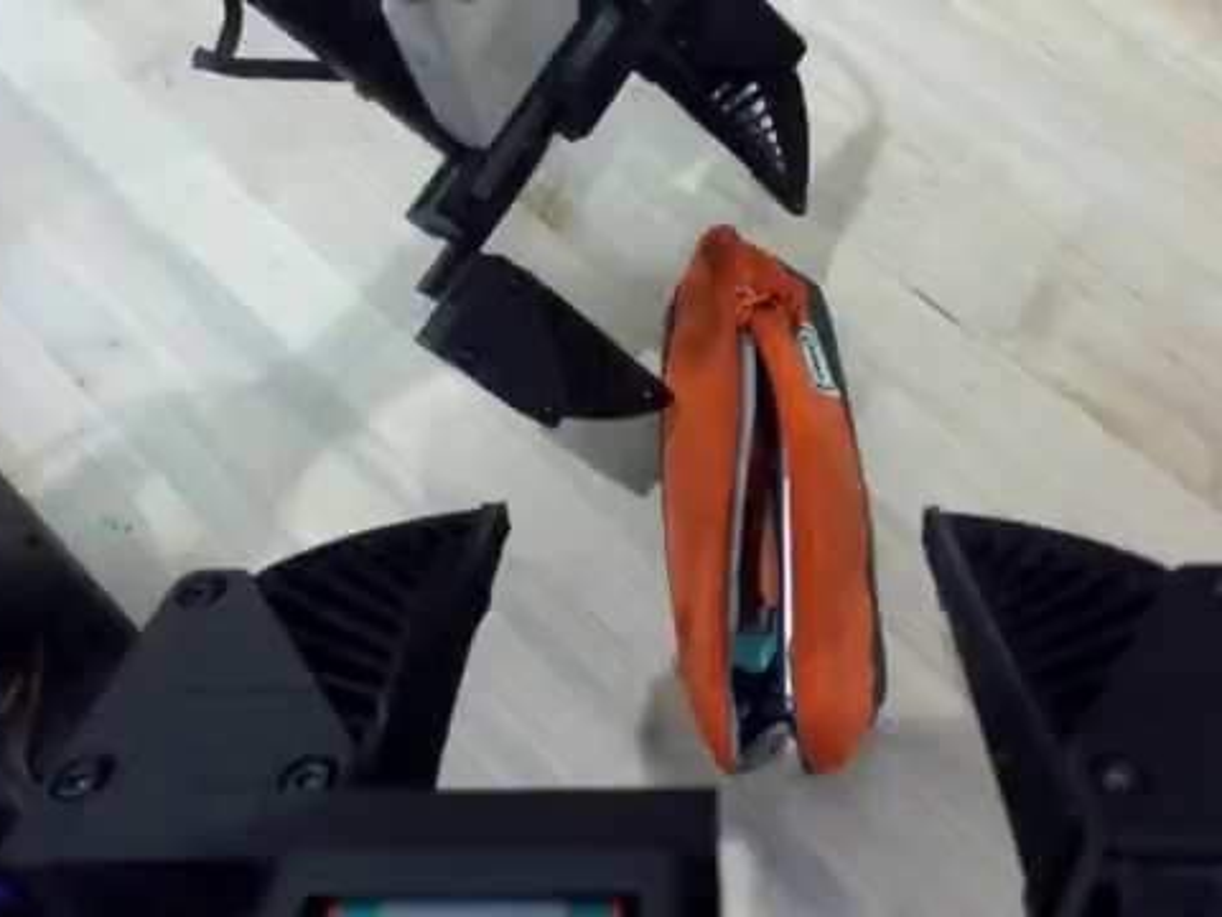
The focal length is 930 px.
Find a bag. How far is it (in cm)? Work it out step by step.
Location: (765, 508)
Edges: (738, 238), (788, 738)
Size in pixels = √((788 - 738)² + (738 - 238)²) = 502 px
True size ≈ 20.5 cm
Distance from the camera = focal length · true size / size in pixels = 930 · 20.5 / 502 = 38.0 cm
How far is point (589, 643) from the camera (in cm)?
43.4
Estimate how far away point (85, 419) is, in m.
0.494
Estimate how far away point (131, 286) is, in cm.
50.9
